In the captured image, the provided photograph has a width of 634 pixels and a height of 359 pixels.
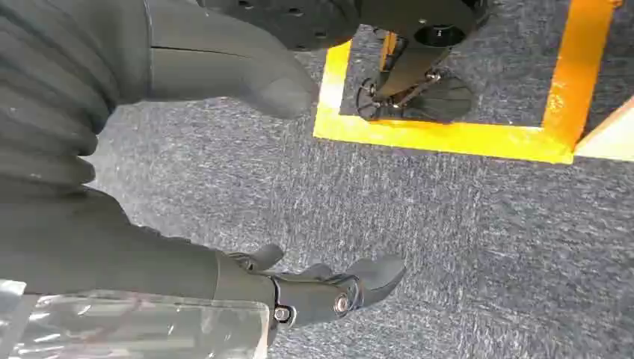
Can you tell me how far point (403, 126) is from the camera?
713mm

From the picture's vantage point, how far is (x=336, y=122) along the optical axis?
2.594 ft

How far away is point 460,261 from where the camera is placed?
645mm

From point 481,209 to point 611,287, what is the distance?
0.23 m

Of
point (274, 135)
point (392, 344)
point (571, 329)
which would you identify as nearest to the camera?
point (571, 329)

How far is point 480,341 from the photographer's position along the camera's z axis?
622mm

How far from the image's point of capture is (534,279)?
1.923ft

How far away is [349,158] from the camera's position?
0.77 m

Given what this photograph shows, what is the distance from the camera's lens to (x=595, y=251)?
1.798 feet

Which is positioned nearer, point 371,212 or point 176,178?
point 371,212

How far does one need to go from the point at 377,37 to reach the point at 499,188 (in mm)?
431

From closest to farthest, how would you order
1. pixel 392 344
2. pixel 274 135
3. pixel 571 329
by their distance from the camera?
pixel 571 329
pixel 392 344
pixel 274 135

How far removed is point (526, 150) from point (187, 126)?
0.92 m

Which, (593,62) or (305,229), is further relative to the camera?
(305,229)

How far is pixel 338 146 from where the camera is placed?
78.3 centimetres

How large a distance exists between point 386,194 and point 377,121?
0.17m

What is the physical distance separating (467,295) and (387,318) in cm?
17.7

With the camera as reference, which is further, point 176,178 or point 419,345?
point 176,178

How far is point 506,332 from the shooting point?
602 millimetres

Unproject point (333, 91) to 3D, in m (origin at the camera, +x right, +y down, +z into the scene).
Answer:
(0.041, -0.223, 0.800)

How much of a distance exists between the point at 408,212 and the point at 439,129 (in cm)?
18.7

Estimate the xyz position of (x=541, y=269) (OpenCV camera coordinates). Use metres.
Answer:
(0.407, 0.160, 0.582)

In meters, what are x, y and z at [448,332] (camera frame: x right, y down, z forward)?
(0.264, 0.305, 0.649)
